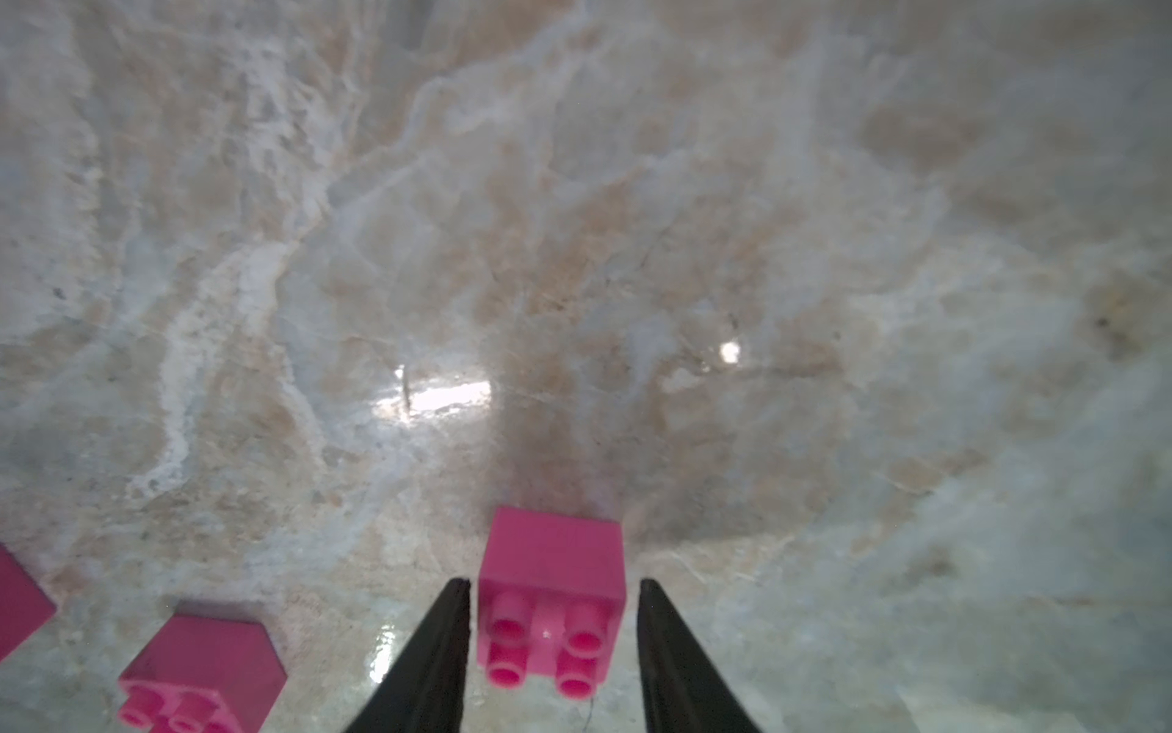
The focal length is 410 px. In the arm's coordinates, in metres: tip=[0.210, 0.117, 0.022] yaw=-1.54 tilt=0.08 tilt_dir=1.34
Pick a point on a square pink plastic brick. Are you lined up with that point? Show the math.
Square pink plastic brick: pixel (551, 571)
Going straight down, the gripper lands at: (564, 601)
Gap right in the image ≈ -0.003 m
Gap up in the image ≈ 0.012 m
Image right, in the arm's axes = (cos(yaw), sin(yaw)) = (cos(-1.54), sin(-1.54)) = (0.031, -1.000)
Image up, in the arm's axes = (-sin(yaw), cos(yaw)) = (1.000, 0.031)
Move = gap right * image right + gap up * image up = -0.003 * (0.031, -1.000) + 0.012 * (1.000, 0.031) = (0.012, 0.003) m
New position = tip + move = (0.210, 0.117) + (0.012, 0.003) = (0.222, 0.120) m
Distance to move = sqrt(0.012^2 + 0.003^2) = 0.012 m
Lined up (within 0.02 m)? 0.012 < 0.02, so yes
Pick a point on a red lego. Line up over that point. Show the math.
Red lego: pixel (205, 678)
Going straight down, the gripper lands at: (564, 601)
Gap right in the image ≈ -0.105 m
Gap up in the image ≈ -0.043 m
Image right, in the arm's axes = (cos(yaw), sin(yaw)) = (cos(-1.54), sin(-1.54)) = (0.031, -1.000)
Image up, in the arm's axes = (-sin(yaw), cos(yaw)) = (1.000, 0.031)
Move = gap right * image right + gap up * image up = -0.105 * (0.031, -1.000) + (-0.043) * (1.000, 0.031) = (-0.046, 0.104) m
New position = tip + move = (0.210, 0.117) + (-0.046, 0.104) = (0.164, 0.221) m
Distance to move = sqrt((-0.046)^2 + 0.104^2) = 0.114 m
Lined up already (within 0.02 m)? 0.114 >= 0.02, so no
